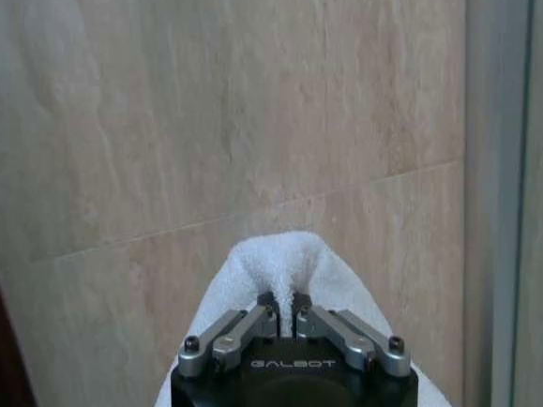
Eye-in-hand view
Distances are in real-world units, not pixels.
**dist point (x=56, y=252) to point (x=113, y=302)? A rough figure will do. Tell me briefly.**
About 6 centimeters apart.

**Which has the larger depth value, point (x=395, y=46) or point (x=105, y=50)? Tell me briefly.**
Point (x=395, y=46) is more distant.

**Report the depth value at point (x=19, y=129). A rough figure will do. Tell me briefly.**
Looks like 26 centimeters.

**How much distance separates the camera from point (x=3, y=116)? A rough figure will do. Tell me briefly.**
It's roughly 26 centimeters from the lens.

